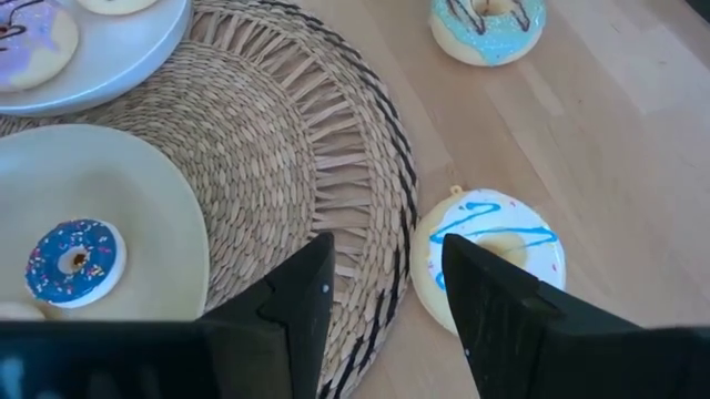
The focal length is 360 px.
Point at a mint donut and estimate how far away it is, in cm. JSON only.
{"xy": [487, 22], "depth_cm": 25.1}
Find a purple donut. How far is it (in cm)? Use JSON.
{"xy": [27, 44], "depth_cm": 24.2}
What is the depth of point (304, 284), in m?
0.072
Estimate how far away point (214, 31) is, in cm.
28.8
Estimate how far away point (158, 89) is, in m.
0.267
